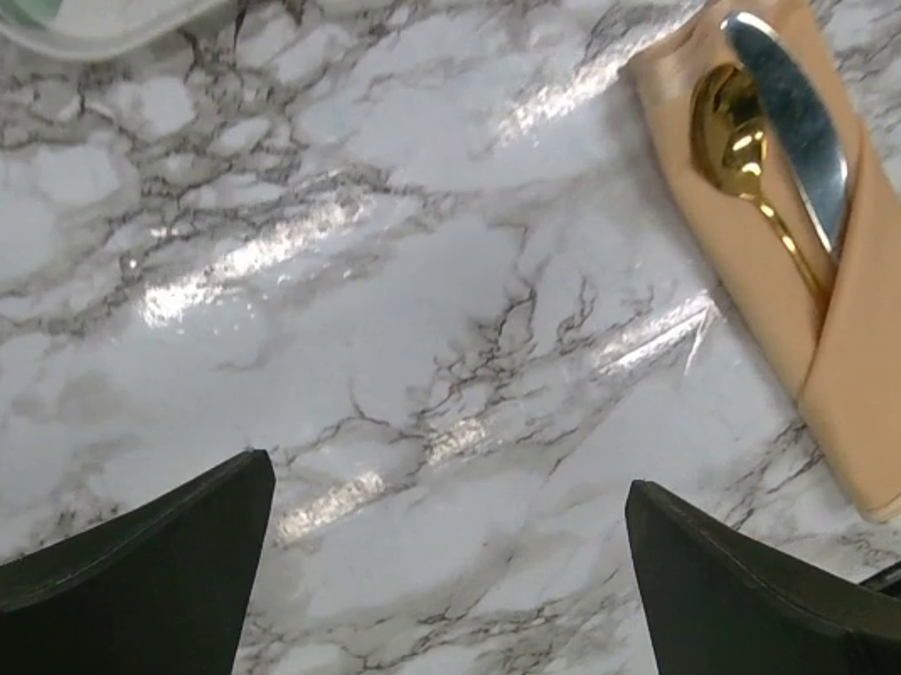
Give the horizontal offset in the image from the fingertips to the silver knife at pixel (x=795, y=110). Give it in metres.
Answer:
Right: 0.143 m.
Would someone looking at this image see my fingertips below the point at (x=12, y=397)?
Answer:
Yes.
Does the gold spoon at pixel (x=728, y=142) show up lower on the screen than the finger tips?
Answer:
No.
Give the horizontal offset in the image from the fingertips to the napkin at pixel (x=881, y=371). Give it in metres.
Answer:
Right: 0.195 m.
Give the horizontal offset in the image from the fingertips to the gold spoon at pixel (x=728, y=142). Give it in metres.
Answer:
Right: 0.114 m.
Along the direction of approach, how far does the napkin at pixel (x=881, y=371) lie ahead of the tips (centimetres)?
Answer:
12.5 cm.
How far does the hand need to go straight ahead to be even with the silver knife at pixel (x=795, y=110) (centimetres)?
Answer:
19.2 cm.
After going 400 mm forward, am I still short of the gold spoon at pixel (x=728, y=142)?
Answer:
No.
